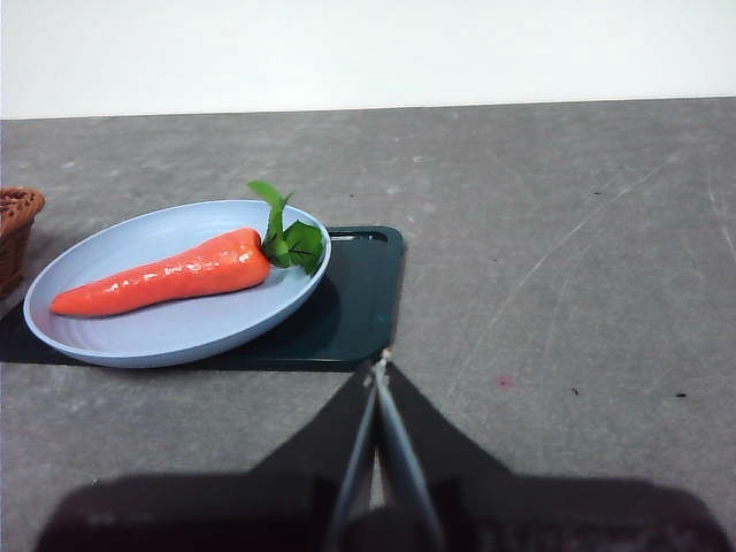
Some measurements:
Q: the plate at (162,334) further from lens than pixel (643,64)
A: No.
Q: What is the true 3D distance from the plate at (162,334) to pixel (515,144)? I need it in inches.
A: 16.5 inches
Q: In three-dimensional space, how far apart are pixel (643,64) and pixel (383,25)? I need it in inches.
A: Looks like 13.0 inches.
Q: Camera-to-pixel (383,25) range? I need it in inches.
A: Roughly 26.2 inches.
